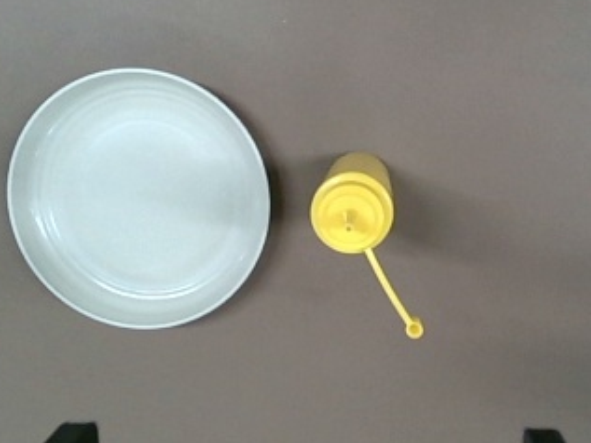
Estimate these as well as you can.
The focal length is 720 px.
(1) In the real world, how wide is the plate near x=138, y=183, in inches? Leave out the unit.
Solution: 7.8
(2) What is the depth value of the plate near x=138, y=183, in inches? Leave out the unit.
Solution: 21.8
